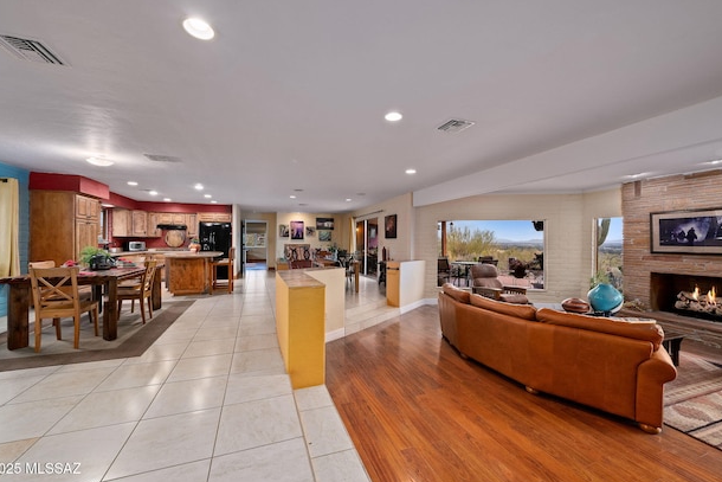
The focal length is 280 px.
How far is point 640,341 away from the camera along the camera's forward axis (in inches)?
95.8

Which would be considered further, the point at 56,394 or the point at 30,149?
the point at 30,149

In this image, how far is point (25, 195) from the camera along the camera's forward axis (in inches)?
192

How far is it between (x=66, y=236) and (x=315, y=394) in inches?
226

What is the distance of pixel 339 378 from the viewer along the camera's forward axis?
321 centimetres

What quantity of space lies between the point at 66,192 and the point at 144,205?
383 centimetres

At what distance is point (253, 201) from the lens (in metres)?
8.73

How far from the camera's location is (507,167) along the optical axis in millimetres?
4401

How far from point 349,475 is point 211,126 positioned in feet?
10.6

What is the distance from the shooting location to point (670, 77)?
81.2 inches

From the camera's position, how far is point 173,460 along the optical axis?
1.62 metres

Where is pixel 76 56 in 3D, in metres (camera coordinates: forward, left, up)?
(1.76, 1.81, 1.18)

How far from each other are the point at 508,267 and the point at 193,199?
29.3ft

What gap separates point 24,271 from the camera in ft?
16.0

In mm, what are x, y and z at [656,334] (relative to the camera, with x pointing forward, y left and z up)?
(2401, -2441, -770)

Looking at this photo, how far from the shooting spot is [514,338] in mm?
3087

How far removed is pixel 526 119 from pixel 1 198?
24.4ft

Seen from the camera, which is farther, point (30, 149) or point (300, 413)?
point (30, 149)

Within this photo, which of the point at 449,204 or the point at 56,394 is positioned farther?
the point at 449,204

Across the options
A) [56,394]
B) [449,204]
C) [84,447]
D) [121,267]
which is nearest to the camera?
[84,447]

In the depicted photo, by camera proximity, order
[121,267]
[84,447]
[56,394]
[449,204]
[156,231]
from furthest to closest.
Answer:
1. [156,231]
2. [449,204]
3. [121,267]
4. [56,394]
5. [84,447]

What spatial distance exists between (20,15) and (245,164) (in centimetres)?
295

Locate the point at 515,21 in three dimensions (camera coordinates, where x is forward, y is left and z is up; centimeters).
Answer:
(151, -82, 117)
